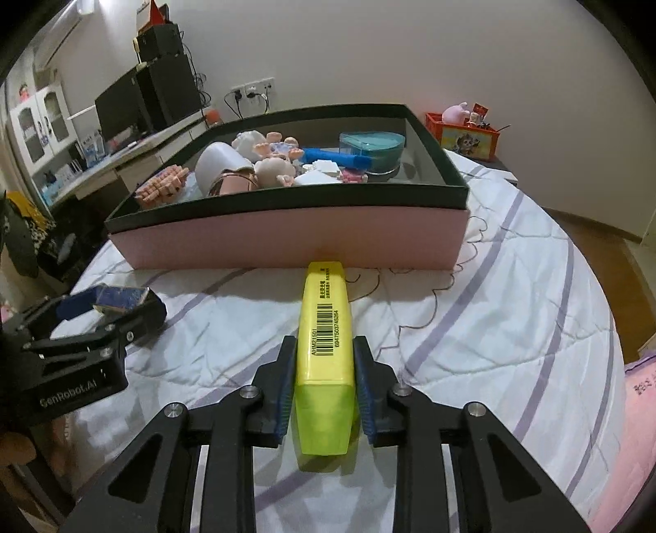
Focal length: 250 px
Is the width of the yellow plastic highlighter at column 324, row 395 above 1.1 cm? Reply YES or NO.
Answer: YES
